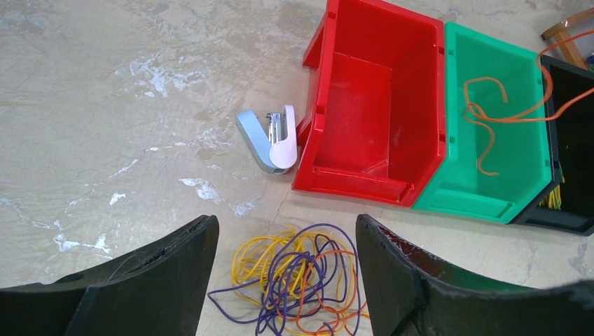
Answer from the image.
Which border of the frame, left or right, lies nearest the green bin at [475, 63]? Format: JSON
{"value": "right"}
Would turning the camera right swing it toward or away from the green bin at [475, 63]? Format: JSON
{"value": "toward"}
